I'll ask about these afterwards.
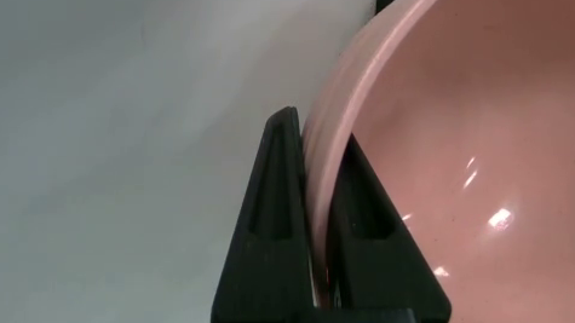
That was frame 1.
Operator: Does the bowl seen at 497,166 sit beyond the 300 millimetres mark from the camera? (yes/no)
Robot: No.
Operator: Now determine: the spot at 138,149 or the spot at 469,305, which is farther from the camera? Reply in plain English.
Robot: The spot at 469,305 is the farther one.
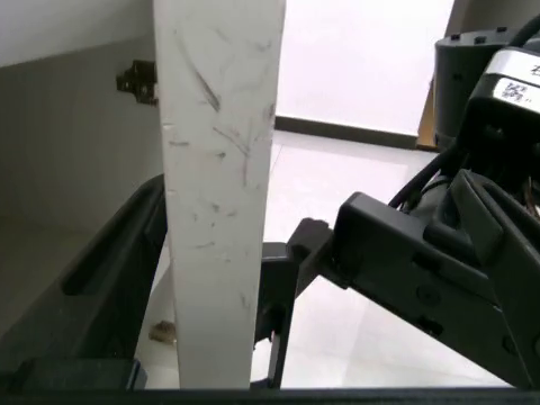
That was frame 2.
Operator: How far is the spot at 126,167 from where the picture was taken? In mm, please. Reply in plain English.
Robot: Roughly 448 millimetres from the viewpoint.
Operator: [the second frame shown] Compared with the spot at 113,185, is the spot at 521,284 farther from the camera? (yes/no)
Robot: No.
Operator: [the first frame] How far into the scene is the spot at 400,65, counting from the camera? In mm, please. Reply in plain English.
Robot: I'd say 134 millimetres.
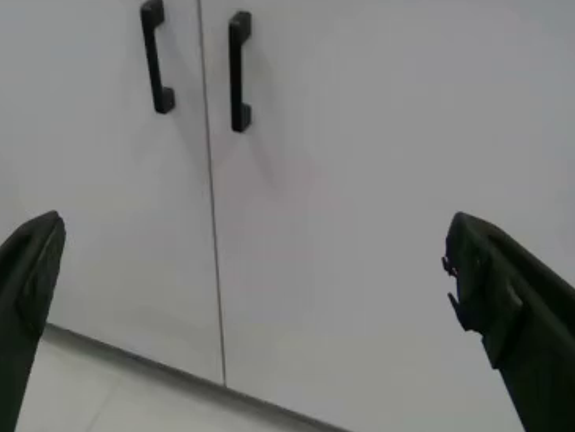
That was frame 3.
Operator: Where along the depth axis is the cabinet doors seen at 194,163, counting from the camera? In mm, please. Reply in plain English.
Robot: Somewhere near 513 millimetres.
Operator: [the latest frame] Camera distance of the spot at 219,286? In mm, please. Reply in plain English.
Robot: The spot at 219,286 sits about 629 millimetres away.
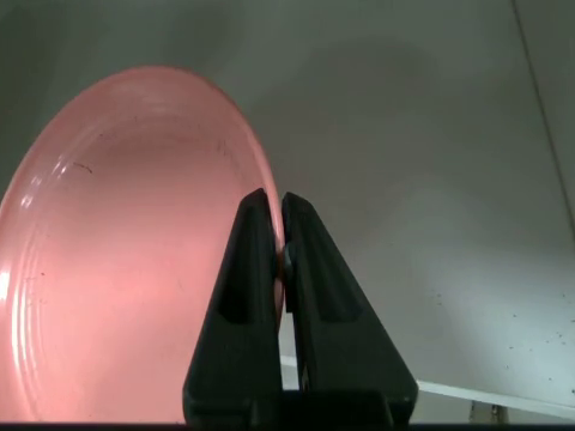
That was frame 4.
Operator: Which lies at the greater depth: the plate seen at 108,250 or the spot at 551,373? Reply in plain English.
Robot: The spot at 551,373 is further.
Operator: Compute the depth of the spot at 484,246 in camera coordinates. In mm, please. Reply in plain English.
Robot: About 221 millimetres from the camera.
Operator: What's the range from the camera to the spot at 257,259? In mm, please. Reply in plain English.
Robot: That's 90 millimetres.
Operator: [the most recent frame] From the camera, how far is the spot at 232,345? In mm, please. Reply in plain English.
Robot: Somewhere near 72 millimetres.
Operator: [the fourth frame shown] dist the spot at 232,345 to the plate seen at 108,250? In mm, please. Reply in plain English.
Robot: ~107 millimetres
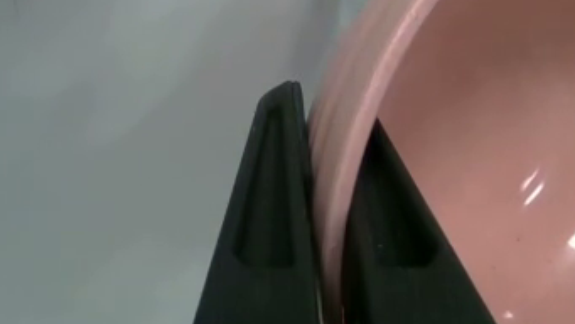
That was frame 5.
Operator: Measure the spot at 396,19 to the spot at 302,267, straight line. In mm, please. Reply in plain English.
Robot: My estimate is 41 millimetres.
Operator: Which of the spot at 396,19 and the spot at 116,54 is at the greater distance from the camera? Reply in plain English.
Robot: The spot at 116,54, I'd say.
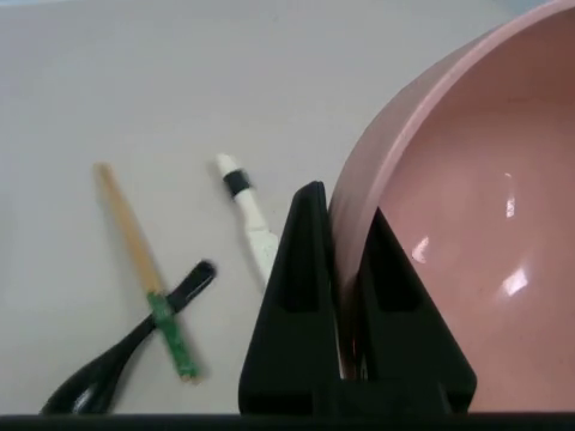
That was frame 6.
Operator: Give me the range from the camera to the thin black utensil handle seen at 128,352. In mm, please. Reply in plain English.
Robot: Looks like 274 millimetres.
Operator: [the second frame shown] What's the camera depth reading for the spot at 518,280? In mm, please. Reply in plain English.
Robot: Estimated at 89 millimetres.
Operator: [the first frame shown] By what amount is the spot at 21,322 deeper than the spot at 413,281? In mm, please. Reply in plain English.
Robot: Depth difference is 72 millimetres.
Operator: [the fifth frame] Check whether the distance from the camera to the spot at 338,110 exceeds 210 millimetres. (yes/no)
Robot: No.
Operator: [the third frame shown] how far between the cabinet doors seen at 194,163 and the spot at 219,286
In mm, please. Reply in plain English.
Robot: They're about 182 millimetres apart.
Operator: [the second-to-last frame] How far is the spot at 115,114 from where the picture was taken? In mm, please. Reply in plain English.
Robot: Roughly 147 millimetres from the viewpoint.
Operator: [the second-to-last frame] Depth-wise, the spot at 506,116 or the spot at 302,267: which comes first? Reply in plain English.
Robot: Closer: the spot at 302,267
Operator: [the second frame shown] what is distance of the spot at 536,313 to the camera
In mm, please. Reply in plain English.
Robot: Estimated at 83 millimetres.
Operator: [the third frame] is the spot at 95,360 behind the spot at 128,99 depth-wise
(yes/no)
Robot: Yes.
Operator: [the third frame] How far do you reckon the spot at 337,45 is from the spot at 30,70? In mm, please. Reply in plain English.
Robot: Estimated: 321 millimetres.
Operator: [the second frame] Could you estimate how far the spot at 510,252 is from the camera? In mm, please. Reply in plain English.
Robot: 92 millimetres from the camera.
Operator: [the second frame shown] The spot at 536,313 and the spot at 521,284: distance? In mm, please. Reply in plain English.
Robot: approx 8 millimetres
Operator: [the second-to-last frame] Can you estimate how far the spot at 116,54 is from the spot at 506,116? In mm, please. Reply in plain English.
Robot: Approximately 107 millimetres.
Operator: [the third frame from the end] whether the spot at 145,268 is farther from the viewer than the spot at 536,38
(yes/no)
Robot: No.
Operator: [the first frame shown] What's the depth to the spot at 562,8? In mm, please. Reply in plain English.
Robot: Depth: 126 millimetres.
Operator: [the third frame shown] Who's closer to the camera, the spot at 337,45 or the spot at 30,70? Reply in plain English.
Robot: The spot at 337,45, by the look of it.
